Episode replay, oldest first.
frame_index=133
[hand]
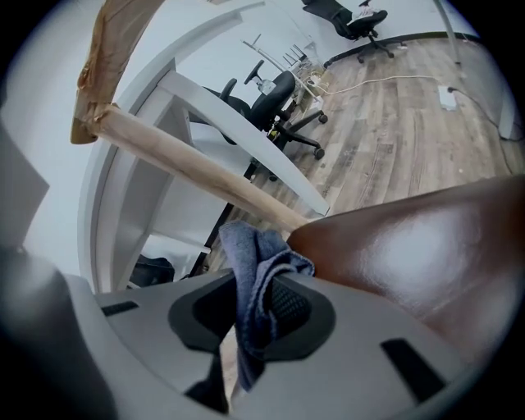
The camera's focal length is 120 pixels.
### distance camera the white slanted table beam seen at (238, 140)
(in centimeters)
29.5cm

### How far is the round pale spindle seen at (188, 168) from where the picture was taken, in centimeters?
8.3cm

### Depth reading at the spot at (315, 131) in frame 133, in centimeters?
82.5cm

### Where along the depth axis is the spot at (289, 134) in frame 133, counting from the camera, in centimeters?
80.3cm

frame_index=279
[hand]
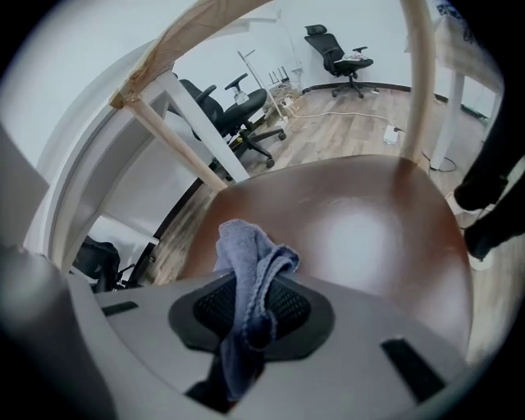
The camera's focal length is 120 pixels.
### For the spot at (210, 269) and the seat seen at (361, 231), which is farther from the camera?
the spot at (210, 269)

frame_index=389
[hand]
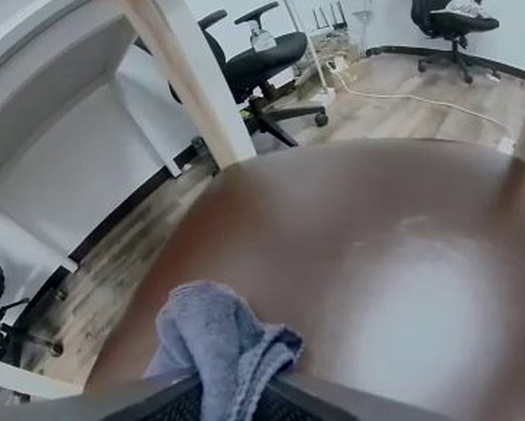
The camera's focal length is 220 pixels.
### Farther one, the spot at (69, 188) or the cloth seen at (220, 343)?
the spot at (69, 188)

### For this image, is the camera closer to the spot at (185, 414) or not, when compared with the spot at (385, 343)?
yes

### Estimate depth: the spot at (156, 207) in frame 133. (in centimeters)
100.9cm

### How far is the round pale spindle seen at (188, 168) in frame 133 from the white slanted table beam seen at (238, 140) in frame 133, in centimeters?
25.8cm

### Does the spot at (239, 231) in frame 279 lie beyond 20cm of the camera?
no

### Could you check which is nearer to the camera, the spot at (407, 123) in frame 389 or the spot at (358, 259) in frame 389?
the spot at (358, 259) in frame 389

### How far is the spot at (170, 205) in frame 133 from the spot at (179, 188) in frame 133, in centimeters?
18.2cm

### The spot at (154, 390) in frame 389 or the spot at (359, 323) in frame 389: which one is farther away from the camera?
the spot at (359, 323) in frame 389

